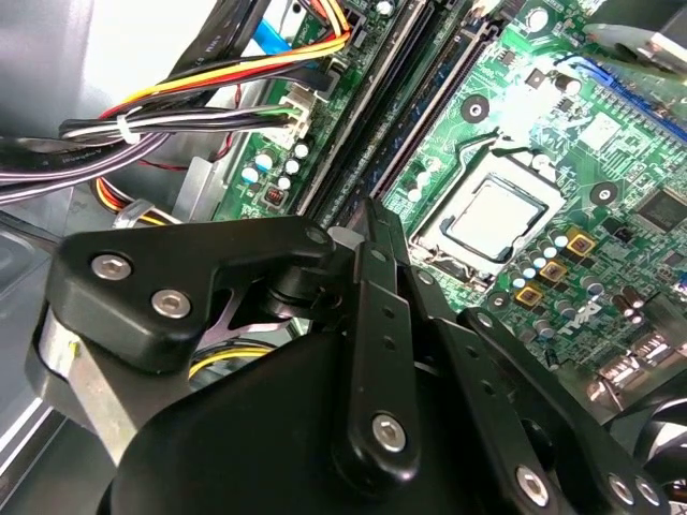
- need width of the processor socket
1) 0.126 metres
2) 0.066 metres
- 2
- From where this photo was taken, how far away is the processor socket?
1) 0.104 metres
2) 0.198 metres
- 2
